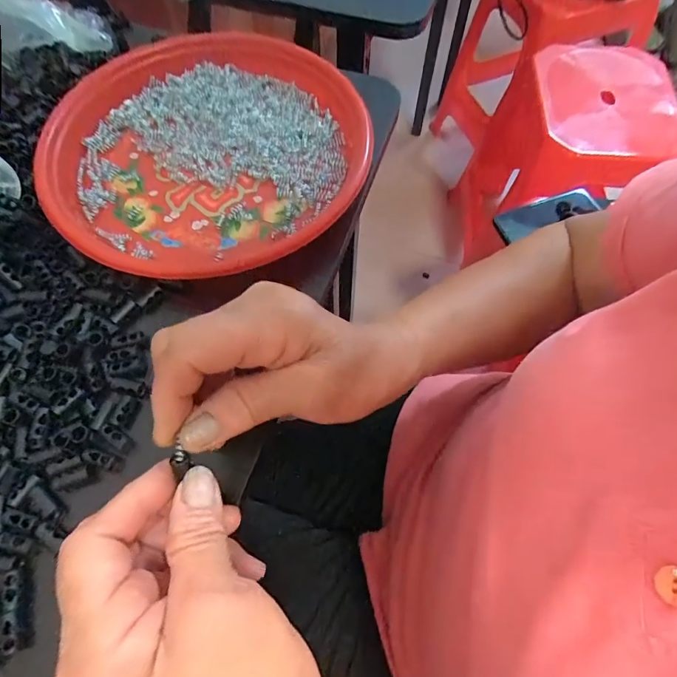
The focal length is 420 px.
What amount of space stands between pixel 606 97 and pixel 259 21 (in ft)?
2.27

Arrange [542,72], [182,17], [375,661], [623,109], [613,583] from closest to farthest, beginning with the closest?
[613,583] → [375,661] → [182,17] → [623,109] → [542,72]

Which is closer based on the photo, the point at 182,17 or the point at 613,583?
the point at 613,583

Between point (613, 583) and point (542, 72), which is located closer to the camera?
point (613, 583)

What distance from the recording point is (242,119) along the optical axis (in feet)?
1.12

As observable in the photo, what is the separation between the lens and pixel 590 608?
0.16 meters

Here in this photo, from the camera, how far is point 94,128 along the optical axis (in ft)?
1.12

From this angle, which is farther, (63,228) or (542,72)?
(542,72)

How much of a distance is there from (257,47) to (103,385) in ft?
1.02

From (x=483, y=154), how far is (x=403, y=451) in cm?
117.4

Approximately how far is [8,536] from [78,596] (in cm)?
11.4

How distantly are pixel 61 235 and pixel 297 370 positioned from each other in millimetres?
206

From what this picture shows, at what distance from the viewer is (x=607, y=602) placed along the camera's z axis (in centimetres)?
15.7

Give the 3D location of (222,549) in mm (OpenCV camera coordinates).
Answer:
(-46, 84, 168)

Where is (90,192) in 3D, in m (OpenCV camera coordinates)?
(-0.184, -0.109, 0.315)

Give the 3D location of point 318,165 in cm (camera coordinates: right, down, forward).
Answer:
(-1.5, -13.3, 32.6)

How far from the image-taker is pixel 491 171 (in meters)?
1.28

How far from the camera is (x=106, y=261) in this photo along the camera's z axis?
269 millimetres

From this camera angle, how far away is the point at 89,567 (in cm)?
15.0

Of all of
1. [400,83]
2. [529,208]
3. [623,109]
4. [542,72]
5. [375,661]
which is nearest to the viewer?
[375,661]

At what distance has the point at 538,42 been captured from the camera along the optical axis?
1126mm

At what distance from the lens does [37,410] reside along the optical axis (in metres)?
0.24

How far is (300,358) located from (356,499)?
0.819 feet
